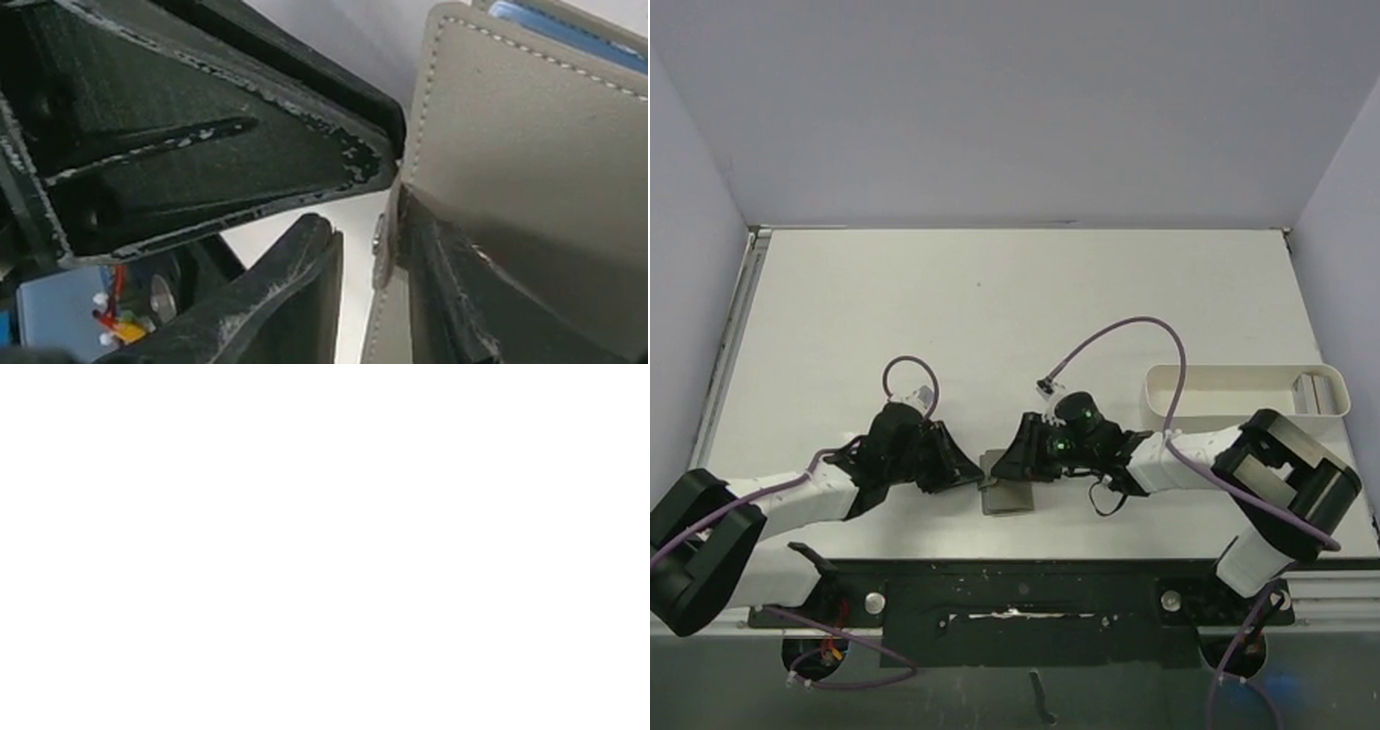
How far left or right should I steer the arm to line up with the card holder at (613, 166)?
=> Right by 4 centimeters.
